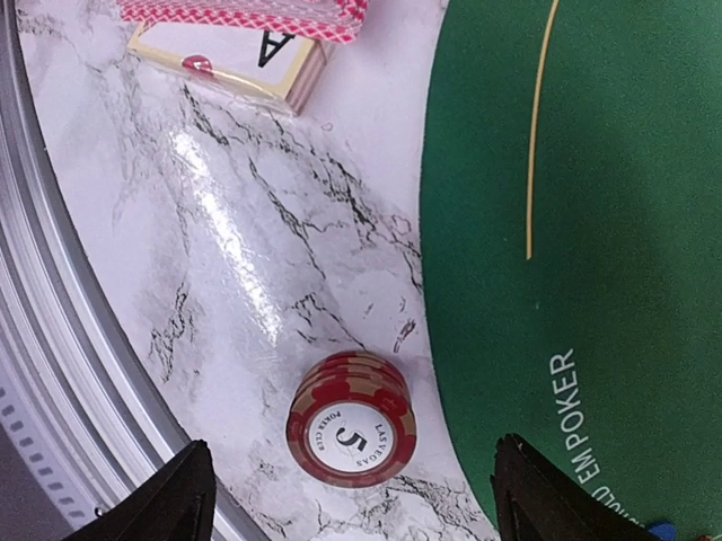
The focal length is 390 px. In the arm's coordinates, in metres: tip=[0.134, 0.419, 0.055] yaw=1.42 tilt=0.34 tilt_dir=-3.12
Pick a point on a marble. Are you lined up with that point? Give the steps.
Marble: at (249, 236)
Spot straight below the gripper: (358, 436)
Error right in the picture ≈ -0.037 m
Error up in the picture ≈ 0.058 m
Picture right, in the arm's axes = (cos(yaw), sin(yaw)) = (cos(1.42), sin(1.42)) = (0.150, 0.989)
Picture up, in the arm's axes = (-sin(yaw), cos(yaw)) = (-0.989, 0.150)
Move = error right × picture right + error up × picture up = -0.037 × (0.150, 0.989) + 0.058 × (-0.989, 0.150) = (-0.063, -0.028) m
New position = tip + move = (0.134, 0.419) + (-0.063, -0.028) = (0.071, 0.391) m
Distance to move = √((-0.063)² + (-0.028)²) = 0.069 m
Lined up (within 0.02 m)? 0.069 ≥ 0.02, so no
